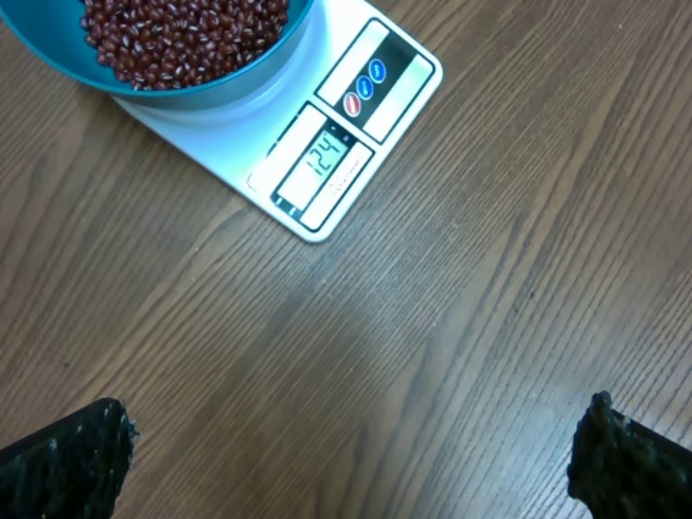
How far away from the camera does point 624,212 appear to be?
327mm

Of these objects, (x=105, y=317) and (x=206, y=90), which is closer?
(x=206, y=90)

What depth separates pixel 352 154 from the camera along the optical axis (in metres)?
0.307

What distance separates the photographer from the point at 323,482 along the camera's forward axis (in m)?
0.306

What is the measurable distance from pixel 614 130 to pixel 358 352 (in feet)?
0.800

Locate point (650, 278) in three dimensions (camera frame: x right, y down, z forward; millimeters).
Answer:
(217, 14, 324)

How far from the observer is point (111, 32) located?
0.271m

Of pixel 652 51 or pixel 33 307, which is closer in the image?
pixel 33 307

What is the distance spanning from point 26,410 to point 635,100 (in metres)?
0.470

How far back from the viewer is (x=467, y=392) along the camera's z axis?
313 mm

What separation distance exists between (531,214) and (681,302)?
12.5 centimetres

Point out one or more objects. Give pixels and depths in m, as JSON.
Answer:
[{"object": "bowl", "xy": [55, 59], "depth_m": 0.226}, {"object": "scale", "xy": [327, 157], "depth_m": 0.305}]

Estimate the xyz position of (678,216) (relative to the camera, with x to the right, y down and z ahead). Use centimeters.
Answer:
(24.0, -3.1, 32.8)

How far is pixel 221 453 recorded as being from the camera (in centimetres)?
30.5

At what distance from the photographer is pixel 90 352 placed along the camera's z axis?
0.308 metres

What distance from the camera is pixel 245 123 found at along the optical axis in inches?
11.73

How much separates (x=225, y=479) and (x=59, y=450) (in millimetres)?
257
